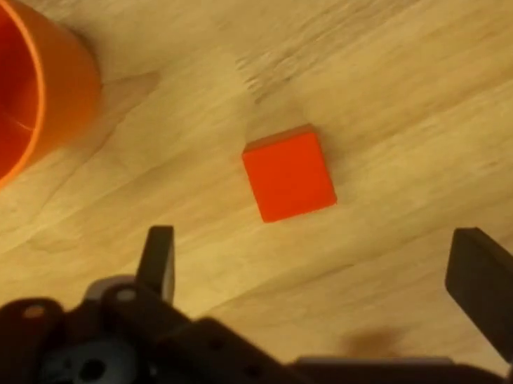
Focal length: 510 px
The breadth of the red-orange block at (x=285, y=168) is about 3 cm.
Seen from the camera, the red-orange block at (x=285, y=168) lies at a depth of 21 cm.
